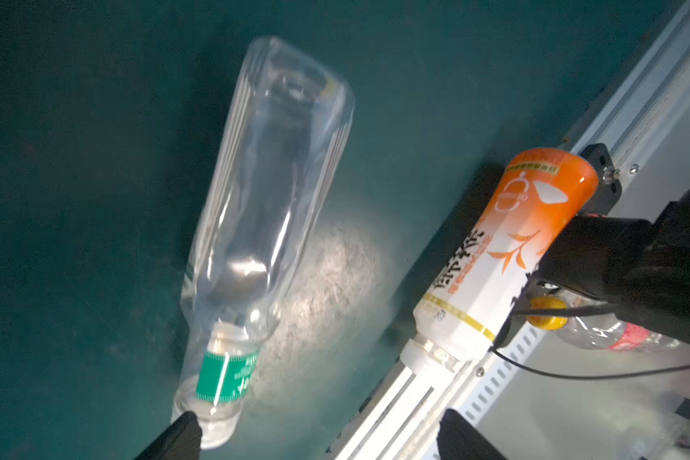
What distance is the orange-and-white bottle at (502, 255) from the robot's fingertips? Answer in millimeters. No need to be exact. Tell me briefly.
Close to 176mm.

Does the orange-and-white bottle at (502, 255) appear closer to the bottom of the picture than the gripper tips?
No.

